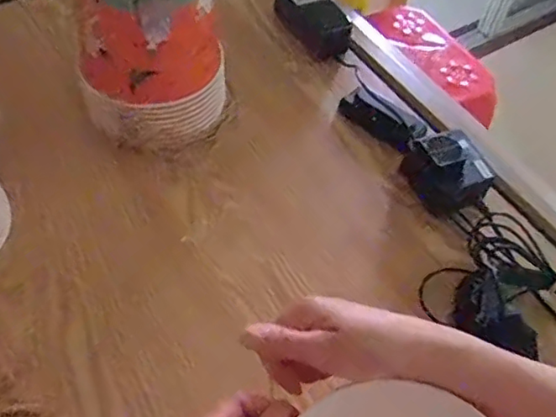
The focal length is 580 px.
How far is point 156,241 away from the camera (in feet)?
1.989

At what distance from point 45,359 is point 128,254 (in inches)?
5.09

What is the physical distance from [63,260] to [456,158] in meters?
0.425

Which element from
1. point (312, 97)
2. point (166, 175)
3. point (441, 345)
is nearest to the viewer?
point (441, 345)

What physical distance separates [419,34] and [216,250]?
0.712 metres

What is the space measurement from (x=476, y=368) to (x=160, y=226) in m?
0.350

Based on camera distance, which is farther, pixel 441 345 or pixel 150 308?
pixel 150 308

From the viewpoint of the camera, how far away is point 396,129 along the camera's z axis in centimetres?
68.6

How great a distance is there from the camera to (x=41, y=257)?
1.948 ft

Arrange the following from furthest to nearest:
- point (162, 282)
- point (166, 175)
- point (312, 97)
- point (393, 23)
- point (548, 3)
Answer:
point (548, 3) → point (393, 23) → point (312, 97) → point (166, 175) → point (162, 282)

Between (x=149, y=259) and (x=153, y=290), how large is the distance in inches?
1.42

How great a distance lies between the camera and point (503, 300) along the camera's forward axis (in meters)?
0.576

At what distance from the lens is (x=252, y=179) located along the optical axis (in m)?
0.671

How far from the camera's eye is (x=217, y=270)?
0.593 meters

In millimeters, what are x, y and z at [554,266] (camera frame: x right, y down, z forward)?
(277, 58, 585)

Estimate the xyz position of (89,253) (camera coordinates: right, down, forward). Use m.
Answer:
(-0.193, 0.046, 0.597)

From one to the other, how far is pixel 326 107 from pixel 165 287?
297mm

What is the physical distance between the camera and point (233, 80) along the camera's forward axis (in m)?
0.744

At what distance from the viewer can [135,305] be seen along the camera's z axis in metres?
0.565

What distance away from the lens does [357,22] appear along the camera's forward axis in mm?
858

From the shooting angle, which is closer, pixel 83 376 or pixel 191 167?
pixel 83 376

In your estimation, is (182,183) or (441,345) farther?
(182,183)

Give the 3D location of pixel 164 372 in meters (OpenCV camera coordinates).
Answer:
(-0.101, 0.146, 0.519)
